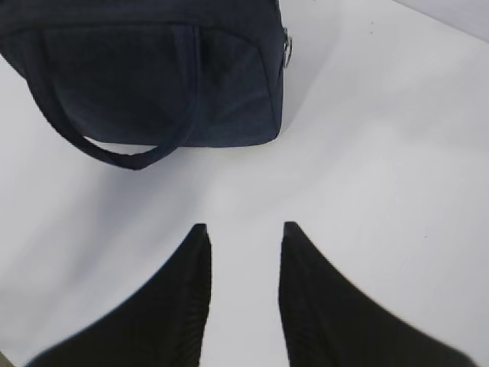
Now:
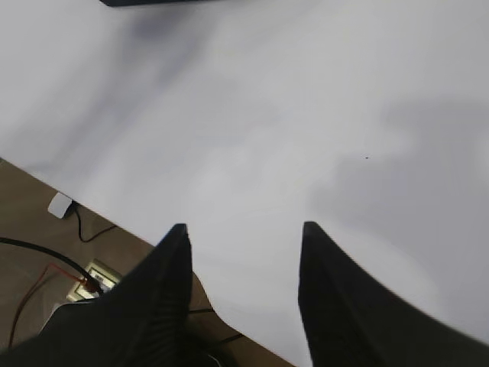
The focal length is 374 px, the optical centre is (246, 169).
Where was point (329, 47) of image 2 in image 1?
[344, 231]
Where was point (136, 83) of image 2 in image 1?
[122, 247]
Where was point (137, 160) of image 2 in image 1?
hidden
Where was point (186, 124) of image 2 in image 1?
hidden
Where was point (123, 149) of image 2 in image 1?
hidden
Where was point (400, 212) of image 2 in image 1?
out of view
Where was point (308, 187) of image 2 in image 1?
out of view
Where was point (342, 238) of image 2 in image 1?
out of view
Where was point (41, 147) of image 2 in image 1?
[17, 318]
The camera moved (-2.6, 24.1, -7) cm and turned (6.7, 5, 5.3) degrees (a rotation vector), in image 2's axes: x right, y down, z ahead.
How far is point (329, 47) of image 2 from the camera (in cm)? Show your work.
In image 1: (344, 231)
Lens distortion: small
Without the rotation = (344, 231) rotated by (-6.7, -5, -5.3) degrees = (319, 267)
Parallax in y = 267 - 47 = 220 px
Pixels from centre = 267 - 169 = 98 px
Depth = (focal length * move down - pixels from centre * move ahead) / parallax = (374 * 24.1 - 98 * (-7)) / 220 = (9013.4 - (-686)) / 220 = 9699.4 / 220 = 44.1 cm
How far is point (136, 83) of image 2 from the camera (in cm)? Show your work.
In image 1: (122, 247)
Lens distortion: small
Without the rotation = (122, 247) rotated by (-6.7, -5, -5.3) degrees = (90, 311)
Parallax in y = 311 - 83 = 228 px
Pixels from centre = 311 - 169 = 142 px
Depth = (focal length * move down - pixels from centre * move ahead) / parallax = (374 * 24.1 - 142 * (-7)) / 228 = (9013.4 - (-994)) / 228 = 10007.4 / 228 = 43.9 cm
